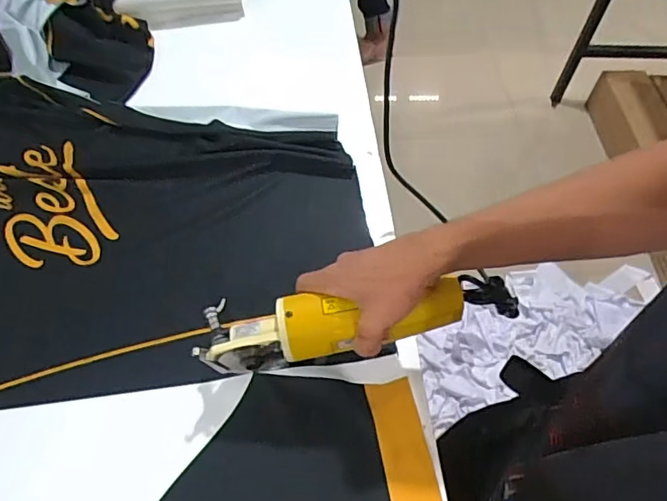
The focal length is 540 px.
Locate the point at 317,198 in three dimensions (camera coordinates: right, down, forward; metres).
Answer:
(-0.020, -0.065, 0.684)

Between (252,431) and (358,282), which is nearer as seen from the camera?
(358,282)

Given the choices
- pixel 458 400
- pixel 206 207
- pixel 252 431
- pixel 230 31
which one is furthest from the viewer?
pixel 458 400

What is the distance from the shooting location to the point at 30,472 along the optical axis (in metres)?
0.498

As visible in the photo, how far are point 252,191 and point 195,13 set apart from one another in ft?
1.266

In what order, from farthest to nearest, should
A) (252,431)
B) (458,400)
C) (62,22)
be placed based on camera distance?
(458,400) > (62,22) > (252,431)

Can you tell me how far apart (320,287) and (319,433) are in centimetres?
14.4

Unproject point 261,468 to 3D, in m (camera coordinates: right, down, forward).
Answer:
(-0.068, 0.205, 0.511)

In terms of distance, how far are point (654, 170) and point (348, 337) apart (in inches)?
10.93

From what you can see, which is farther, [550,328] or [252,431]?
[550,328]

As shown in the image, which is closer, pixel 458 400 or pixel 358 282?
pixel 358 282

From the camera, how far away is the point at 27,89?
0.738 meters

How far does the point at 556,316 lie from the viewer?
148.7 centimetres

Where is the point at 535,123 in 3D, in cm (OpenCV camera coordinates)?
(78.5, -49.2, 210.0)

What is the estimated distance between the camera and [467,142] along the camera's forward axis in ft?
7.135

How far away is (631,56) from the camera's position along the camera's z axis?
1793 millimetres

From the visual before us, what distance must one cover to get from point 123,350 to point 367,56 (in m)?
1.673

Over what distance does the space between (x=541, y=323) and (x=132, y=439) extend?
121.2 cm

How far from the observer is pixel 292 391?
1.761 ft

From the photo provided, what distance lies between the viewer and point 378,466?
0.506 metres

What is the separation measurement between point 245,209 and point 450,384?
0.887 meters

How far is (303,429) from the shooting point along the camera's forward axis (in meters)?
0.522

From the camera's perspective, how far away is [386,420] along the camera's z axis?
1.727 feet
